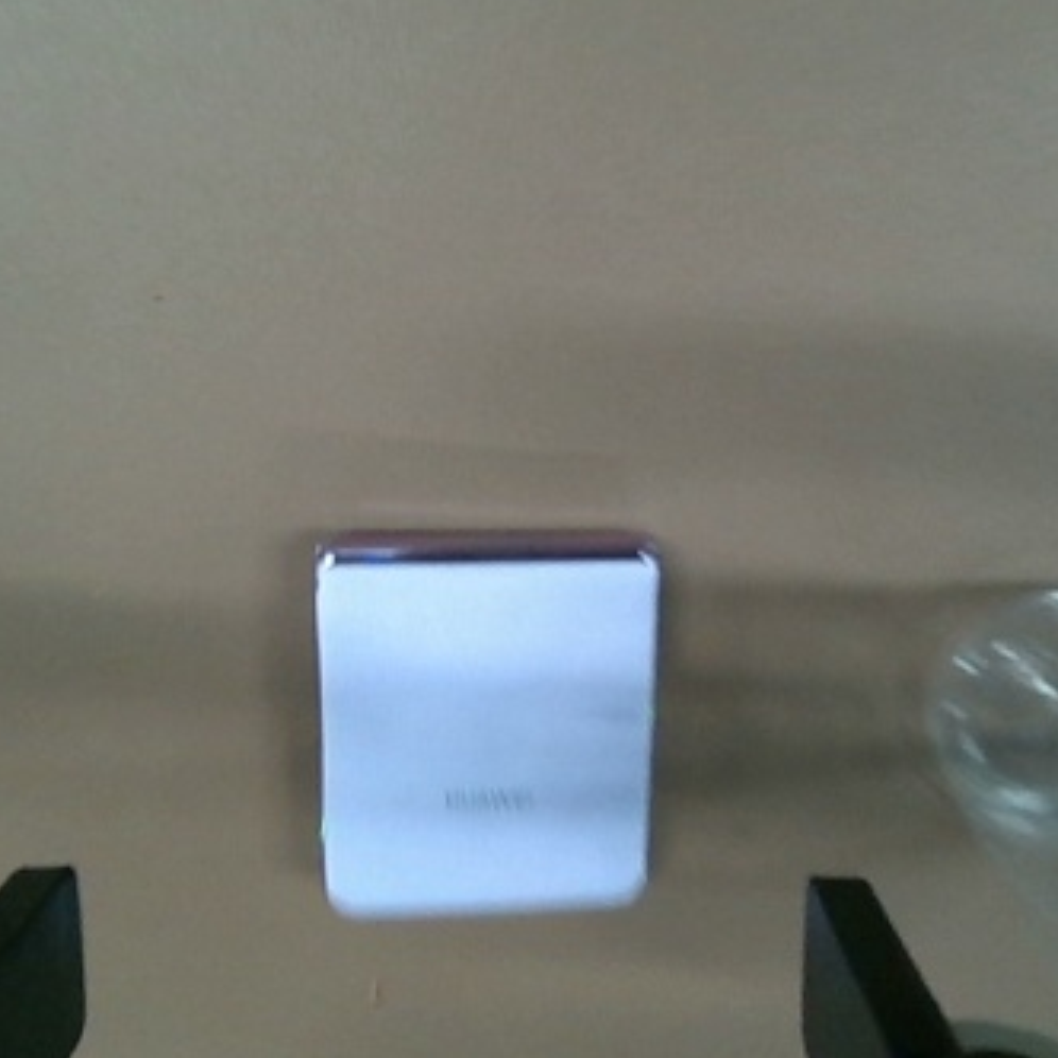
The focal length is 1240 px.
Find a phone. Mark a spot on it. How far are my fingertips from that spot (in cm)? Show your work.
Where the fingertips would meet: pixel (455, 906), depth ~ 16.4 cm
Phone: pixel (489, 721), depth ~ 27.6 cm
Ahead = object depth - fingertip depth = 27.6 - 16.4 = 11.2 cm
Right of the fingertips ~ 0.0 cm
Down from the fingertips ~ -0.1 cm
Straight-line distance = sqrt(ahead**2 + right**2 + down**2) = sqrt(11.2**2 + 0.0**2 + (-0.1)**2) = 11.2 cm
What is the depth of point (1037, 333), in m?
0.274
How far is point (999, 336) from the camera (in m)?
0.274
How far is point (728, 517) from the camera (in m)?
0.281
